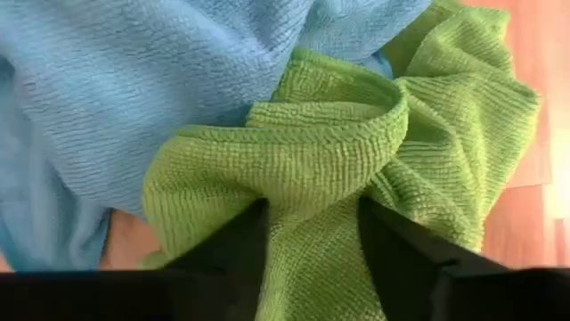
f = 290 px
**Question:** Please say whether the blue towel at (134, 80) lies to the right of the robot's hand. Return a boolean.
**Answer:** false

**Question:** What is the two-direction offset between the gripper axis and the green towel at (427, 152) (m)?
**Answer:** right 0.042 and up 0.020

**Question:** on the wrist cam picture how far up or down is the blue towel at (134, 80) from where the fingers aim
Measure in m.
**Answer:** up 0.047

